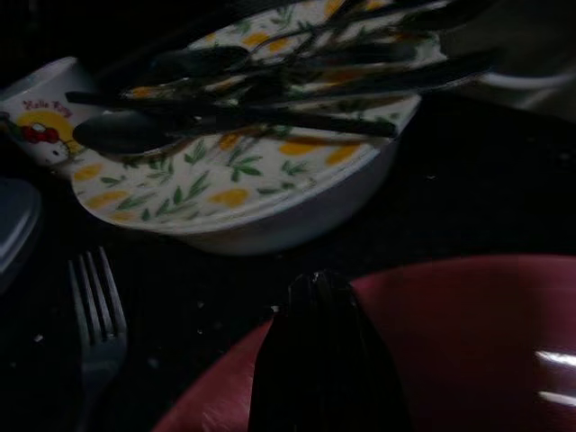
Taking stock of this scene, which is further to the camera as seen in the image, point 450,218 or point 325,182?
point 450,218

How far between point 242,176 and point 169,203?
3.2 centimetres

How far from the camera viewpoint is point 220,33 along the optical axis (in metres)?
0.253

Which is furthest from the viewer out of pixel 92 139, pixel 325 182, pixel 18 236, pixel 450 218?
pixel 18 236

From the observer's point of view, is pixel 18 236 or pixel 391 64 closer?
pixel 391 64

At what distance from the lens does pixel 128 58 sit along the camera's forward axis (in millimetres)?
371

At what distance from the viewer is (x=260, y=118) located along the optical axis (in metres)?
0.147

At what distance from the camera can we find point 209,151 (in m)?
0.166

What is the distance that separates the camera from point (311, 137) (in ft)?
0.474

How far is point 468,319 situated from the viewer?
0.308ft

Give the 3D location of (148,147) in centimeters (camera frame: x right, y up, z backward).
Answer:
(-7.0, 3.2, -17.8)

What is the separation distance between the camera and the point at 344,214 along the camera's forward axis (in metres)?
0.155

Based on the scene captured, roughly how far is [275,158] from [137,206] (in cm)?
6.2

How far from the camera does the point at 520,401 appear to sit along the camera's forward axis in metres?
0.086

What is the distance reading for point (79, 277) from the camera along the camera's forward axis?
0.667 ft

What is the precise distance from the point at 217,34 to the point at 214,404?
23.6 centimetres

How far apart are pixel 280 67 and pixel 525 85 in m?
0.128

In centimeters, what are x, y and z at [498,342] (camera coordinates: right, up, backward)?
(5.1, -3.2, -9.0)

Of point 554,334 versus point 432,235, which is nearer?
point 554,334

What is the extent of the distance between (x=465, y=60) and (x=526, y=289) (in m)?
0.083

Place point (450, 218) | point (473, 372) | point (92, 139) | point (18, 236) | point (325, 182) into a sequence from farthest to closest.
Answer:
point (18, 236) → point (92, 139) → point (450, 218) → point (325, 182) → point (473, 372)

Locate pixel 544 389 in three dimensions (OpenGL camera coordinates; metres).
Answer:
(0.064, -0.045, -0.091)

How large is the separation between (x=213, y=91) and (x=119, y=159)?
2.46 inches
